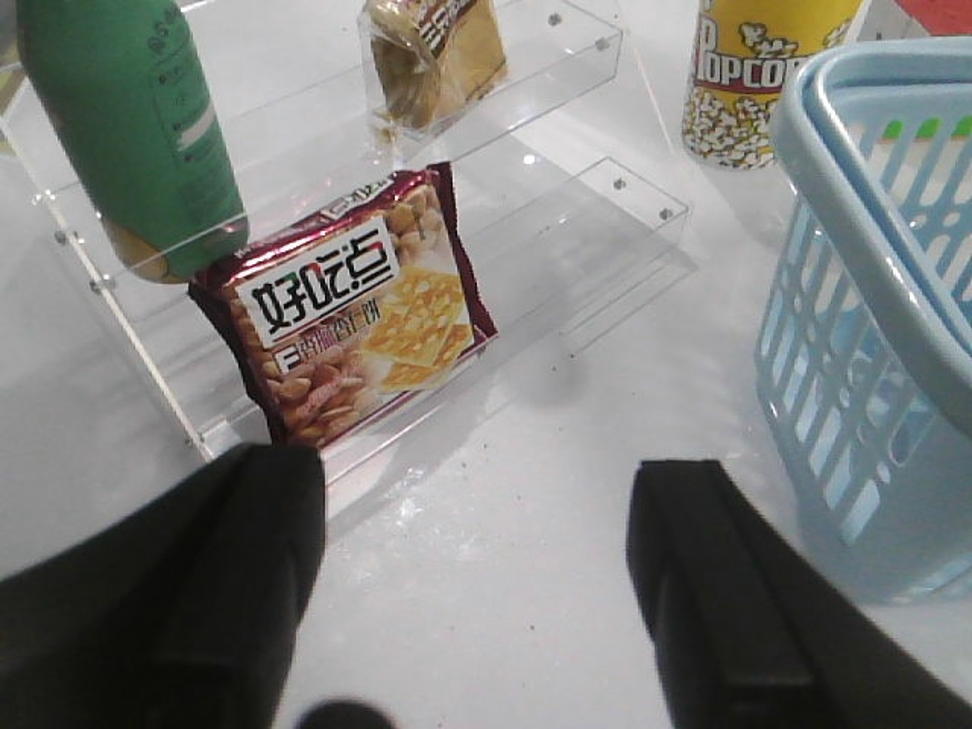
Which side of the photo, top or bottom, should a crop start from so that the maroon-edged cracker packet at (350, 312) disappears before the green bottle at (113, 67)? -> Bottom.
Told to pick the object farther right in the photo, which should the robot choose: the maroon-edged cracker packet at (350, 312) or the green bottle at (113, 67)? -> The maroon-edged cracker packet.
Moving the center of a region of interest from the maroon-edged cracker packet at (350, 312) over to the green bottle at (113, 67), is the horizontal move to the right or left? -> Left.
If a radar at the camera scanned the scene, which of the popcorn cup at (754, 44) or the green bottle at (113, 67) would give the longer echo delay? -> The popcorn cup.
If you convert top-origin pixel y to y-up coordinates using y' = height - y, which has the smaller y', the popcorn cup at (754, 44) or the maroon-edged cracker packet at (350, 312)? -> The maroon-edged cracker packet.
